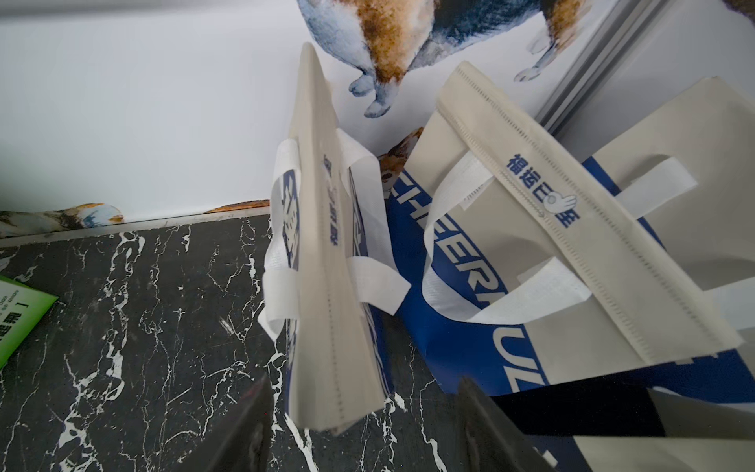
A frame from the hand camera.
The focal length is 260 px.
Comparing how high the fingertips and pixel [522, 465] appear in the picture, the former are higher.
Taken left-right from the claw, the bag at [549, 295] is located 11 centimetres right.
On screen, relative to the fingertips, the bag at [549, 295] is higher.
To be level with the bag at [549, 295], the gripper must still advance 7 centimetres.
